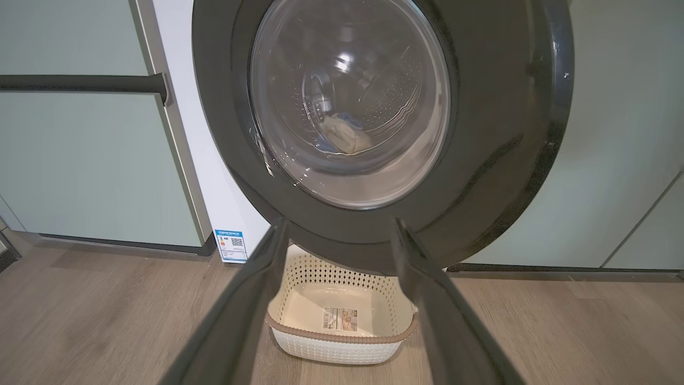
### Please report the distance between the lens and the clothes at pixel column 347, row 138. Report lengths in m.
about 0.493 m

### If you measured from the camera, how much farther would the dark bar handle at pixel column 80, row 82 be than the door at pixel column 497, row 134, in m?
about 0.210 m

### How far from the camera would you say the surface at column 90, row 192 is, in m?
about 0.573 m

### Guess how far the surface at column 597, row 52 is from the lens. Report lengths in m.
about 0.376 m

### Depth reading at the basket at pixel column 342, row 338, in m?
about 0.416 m

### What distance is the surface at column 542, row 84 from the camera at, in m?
about 0.190 m

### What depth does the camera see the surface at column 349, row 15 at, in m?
about 0.379 m

